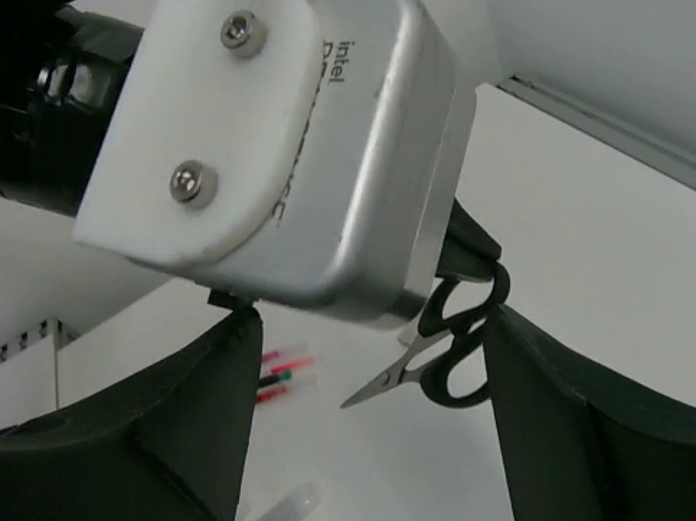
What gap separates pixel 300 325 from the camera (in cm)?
62.2

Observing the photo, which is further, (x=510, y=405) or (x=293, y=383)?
(x=293, y=383)

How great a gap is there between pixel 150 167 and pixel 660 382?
0.45 meters

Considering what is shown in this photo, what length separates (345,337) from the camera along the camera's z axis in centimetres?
58.8

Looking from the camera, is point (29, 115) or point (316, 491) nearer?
point (29, 115)

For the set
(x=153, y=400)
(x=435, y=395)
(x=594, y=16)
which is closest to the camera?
(x=153, y=400)

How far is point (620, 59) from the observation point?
639 millimetres

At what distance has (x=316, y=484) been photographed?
0.49 m

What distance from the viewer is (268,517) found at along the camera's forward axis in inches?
19.17

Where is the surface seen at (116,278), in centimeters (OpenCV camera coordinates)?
(-33.6, 2.5, 84.1)

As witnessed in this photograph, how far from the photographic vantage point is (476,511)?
426mm

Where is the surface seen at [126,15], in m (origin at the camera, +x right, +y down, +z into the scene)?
(-0.261, -0.288, 0.662)

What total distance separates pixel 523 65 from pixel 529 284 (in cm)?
44.1

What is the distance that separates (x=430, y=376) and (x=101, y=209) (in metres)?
0.15

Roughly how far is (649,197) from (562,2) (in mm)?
290

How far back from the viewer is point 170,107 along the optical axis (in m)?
0.10

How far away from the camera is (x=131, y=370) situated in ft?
2.23

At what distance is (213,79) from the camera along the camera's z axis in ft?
0.34

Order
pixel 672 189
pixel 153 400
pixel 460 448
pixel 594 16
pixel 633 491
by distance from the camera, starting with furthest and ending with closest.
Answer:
pixel 594 16 → pixel 672 189 → pixel 460 448 → pixel 153 400 → pixel 633 491

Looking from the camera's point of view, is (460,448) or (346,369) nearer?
(460,448)

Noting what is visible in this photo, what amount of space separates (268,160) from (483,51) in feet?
2.88

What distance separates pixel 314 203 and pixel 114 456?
47 millimetres

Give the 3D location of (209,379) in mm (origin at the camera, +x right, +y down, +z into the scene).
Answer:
(-25, 21, 105)
